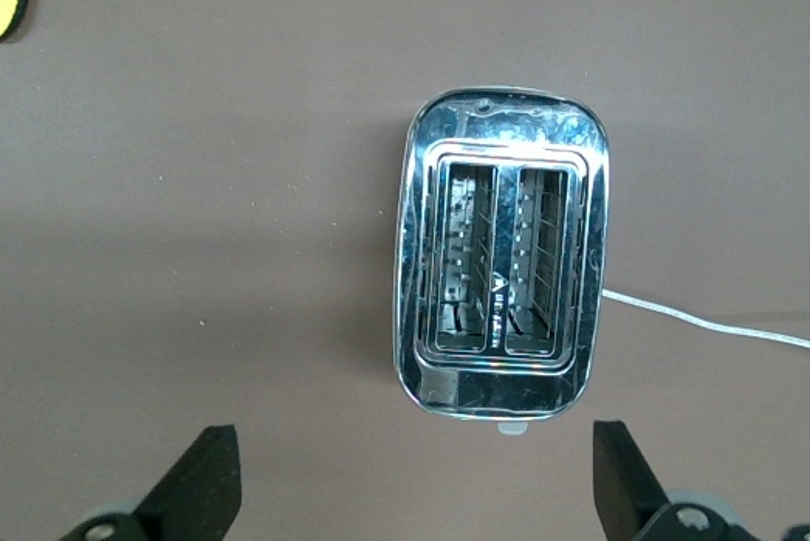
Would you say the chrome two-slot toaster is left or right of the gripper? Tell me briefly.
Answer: That's right.
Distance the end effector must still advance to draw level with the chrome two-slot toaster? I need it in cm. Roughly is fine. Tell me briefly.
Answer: The chrome two-slot toaster is 27 centimeters ahead.
